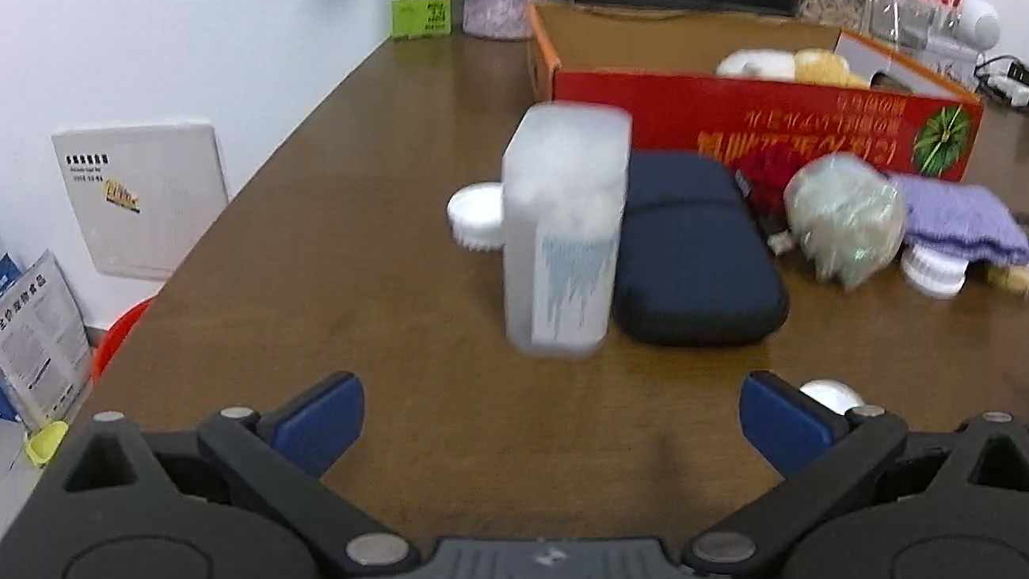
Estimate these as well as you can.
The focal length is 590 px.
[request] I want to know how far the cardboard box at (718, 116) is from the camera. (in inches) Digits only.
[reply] 13.3
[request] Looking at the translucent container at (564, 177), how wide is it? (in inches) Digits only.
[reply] 1.6
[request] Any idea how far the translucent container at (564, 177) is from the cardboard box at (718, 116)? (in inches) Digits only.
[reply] 7.0
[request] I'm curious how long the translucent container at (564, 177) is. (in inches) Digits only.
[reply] 4.0
